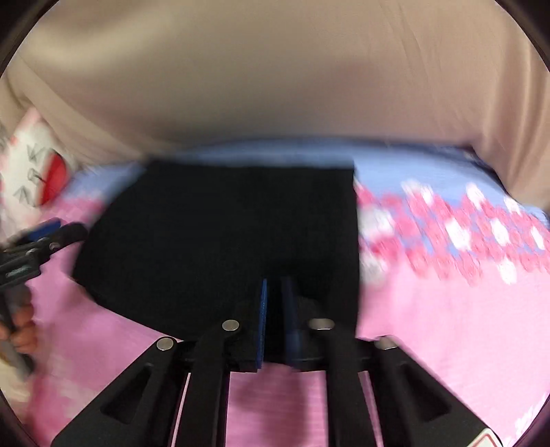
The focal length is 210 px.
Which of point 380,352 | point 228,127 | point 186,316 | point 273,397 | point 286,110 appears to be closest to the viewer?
point 380,352

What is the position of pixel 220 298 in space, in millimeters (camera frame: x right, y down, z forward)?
(-39, 47, 140)

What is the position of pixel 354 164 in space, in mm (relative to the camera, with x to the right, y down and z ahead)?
(92, -78, 227)

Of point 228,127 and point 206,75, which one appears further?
point 228,127

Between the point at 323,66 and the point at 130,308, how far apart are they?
0.255 meters

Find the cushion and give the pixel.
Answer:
(38,172)

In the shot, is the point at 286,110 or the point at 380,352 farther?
the point at 286,110

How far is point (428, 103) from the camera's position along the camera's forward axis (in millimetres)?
130

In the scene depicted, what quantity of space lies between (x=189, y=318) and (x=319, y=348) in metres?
0.105

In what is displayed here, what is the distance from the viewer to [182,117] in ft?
0.641

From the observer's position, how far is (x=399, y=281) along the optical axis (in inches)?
5.61

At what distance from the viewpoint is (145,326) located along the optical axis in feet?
0.470

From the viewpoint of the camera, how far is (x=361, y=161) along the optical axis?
228mm

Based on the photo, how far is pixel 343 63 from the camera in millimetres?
116

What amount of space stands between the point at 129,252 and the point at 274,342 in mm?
159

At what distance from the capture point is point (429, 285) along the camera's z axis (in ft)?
0.438

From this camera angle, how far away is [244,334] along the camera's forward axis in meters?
0.074

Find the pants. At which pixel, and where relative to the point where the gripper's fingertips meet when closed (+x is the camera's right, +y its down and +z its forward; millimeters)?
(223, 224), offset (-44, -43, 44)
